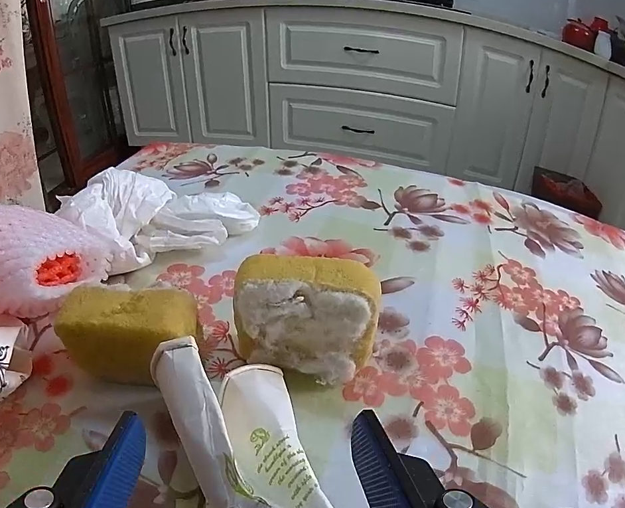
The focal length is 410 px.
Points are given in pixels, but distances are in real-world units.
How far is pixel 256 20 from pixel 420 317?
1528mm

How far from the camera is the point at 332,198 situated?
342 mm

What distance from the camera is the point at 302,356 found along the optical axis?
18.1 centimetres

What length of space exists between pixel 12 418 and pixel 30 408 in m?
0.012

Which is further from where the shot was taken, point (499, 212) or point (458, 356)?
point (499, 212)

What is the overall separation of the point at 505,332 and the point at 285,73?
1.500 meters

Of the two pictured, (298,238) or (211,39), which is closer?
(298,238)

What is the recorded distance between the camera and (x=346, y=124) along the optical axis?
61.59 inches

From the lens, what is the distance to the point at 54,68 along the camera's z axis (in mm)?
1433

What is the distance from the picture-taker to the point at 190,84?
5.298ft

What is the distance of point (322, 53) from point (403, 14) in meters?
0.349

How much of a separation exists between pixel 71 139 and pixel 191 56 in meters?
0.692

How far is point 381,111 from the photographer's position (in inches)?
59.04

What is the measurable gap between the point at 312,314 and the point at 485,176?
1.555 meters

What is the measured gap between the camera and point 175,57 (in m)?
1.552

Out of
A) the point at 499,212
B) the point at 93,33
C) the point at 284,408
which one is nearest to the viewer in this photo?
the point at 284,408

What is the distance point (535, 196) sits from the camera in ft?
4.434

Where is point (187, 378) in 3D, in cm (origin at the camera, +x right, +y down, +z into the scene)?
(-4.2, 4.2, 13.0)

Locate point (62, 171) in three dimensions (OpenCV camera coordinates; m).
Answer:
(-1.186, -0.448, 1.707)

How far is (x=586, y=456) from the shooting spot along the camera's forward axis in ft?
0.514

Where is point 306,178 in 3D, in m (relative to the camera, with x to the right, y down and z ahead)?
(-0.005, -0.070, 0.374)

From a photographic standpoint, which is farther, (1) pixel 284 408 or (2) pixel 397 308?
(2) pixel 397 308

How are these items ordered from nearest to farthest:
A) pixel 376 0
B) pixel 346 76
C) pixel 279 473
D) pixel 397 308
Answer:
pixel 279 473, pixel 397 308, pixel 376 0, pixel 346 76
